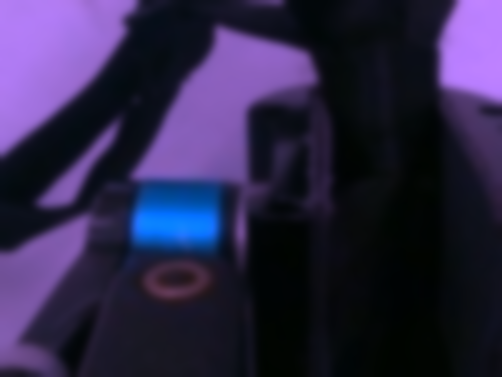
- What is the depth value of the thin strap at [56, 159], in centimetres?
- about 15.1 cm
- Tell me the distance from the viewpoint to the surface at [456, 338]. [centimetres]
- about 8.5 cm
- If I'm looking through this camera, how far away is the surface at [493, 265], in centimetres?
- about 7.8 cm
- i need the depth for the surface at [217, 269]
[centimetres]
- about 7.5 cm
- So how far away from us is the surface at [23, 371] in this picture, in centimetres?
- about 6.9 cm
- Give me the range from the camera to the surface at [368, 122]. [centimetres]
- about 8.0 cm
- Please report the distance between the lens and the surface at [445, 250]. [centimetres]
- about 8.6 cm
